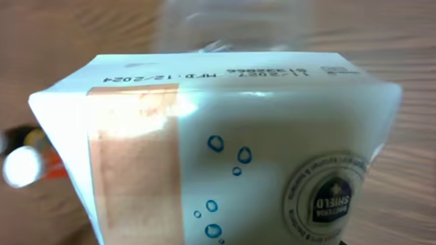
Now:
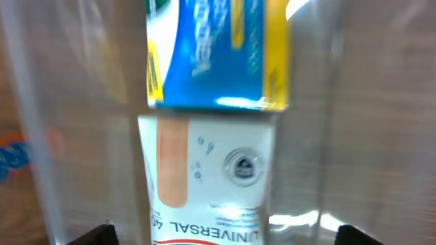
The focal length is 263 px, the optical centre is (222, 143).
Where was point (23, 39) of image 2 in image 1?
hidden
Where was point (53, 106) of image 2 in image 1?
hidden
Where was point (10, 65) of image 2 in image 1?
hidden
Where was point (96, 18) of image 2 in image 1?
hidden
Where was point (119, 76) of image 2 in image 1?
hidden
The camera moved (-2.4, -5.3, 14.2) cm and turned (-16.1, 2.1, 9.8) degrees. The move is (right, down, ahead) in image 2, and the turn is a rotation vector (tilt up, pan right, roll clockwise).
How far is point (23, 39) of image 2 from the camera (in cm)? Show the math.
In image 1: hidden, so can't triangulate
Depth ≈ 19.7 cm
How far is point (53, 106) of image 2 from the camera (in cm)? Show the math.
In image 1: hidden, so can't triangulate
Depth ≈ 21.1 cm
